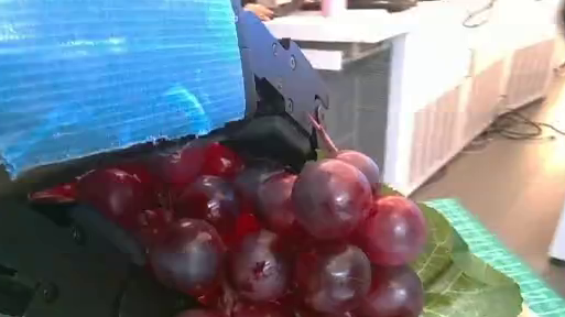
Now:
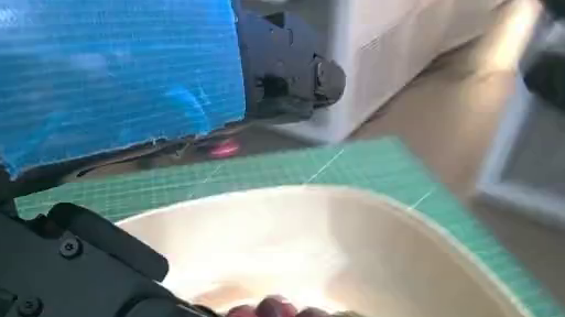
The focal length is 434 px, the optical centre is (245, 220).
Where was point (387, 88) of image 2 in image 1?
[444, 150]
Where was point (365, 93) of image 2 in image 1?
[421, 155]
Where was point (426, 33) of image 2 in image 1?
[484, 96]
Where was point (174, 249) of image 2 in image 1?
hidden
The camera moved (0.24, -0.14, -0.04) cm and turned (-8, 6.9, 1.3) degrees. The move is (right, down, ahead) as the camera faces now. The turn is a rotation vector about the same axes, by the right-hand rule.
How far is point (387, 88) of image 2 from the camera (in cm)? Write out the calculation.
Match in image 1: (444, 150)
Lens distortion: small
With the camera's turn undone = (444, 150) rotated by (8, -6.9, -1.3) degrees = (387, 87)
Shift in y = 87 - 88 = -1 px, too small to triangulate
Depth ≈ 167.2 cm
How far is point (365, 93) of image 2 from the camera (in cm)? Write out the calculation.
Match in image 1: (421, 155)
Lens distortion: small
With the camera's turn undone = (421, 155) rotated by (8, -6.9, -1.3) degrees = (365, 92)
Shift in y = 92 - 93 = -1 px, too small to triangulate
Depth ≈ 156.8 cm
